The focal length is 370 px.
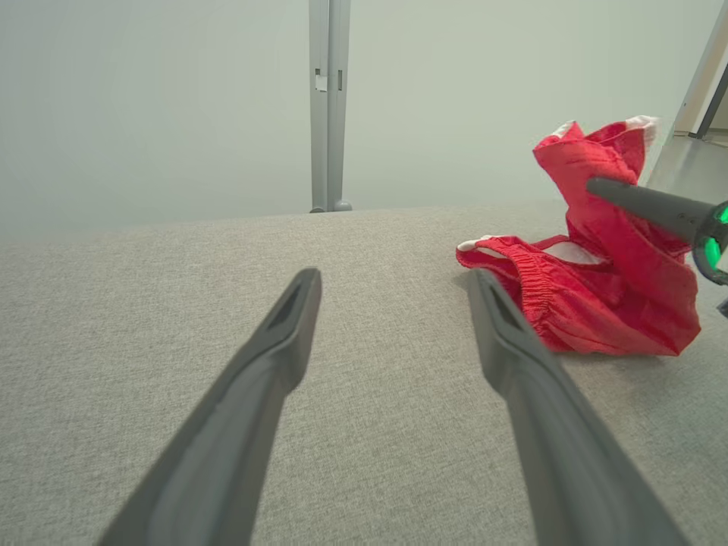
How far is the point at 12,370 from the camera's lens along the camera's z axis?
0.228 m

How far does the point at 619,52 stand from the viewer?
0.813 m

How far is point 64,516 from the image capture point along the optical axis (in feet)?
0.550

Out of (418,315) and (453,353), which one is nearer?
(453,353)

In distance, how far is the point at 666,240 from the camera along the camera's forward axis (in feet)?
0.765

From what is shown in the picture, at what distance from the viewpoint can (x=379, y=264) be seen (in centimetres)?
35.1

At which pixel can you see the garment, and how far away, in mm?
(603, 295), 257 mm

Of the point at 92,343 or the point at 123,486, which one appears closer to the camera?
the point at 123,486

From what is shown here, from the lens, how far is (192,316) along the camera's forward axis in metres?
0.276

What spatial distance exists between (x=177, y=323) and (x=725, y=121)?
16.117 feet

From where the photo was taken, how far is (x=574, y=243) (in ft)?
0.949

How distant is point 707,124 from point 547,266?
444.6 cm

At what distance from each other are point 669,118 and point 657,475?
1163mm

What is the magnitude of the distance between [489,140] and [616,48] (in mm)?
378

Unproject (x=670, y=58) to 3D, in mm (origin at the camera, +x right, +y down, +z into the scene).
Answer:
(788, -553, 860)

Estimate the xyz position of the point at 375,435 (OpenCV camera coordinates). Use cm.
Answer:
(0.7, 9.2, 21.0)

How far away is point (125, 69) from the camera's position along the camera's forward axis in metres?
0.568
